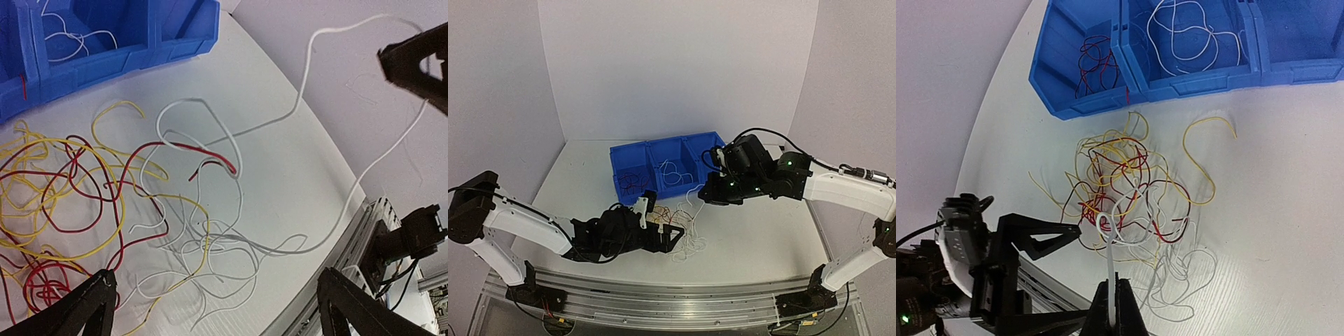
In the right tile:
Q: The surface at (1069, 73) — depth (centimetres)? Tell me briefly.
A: 39.6 centimeters from the camera.
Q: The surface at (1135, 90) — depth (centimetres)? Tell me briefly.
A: 29.5 centimeters from the camera.
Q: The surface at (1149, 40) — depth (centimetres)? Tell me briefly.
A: 32.0 centimeters from the camera.
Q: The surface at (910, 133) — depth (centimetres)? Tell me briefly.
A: 44.9 centimeters from the camera.
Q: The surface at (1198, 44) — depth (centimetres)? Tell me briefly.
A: 32.4 centimeters from the camera.
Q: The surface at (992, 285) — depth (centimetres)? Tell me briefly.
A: 18.2 centimeters from the camera.
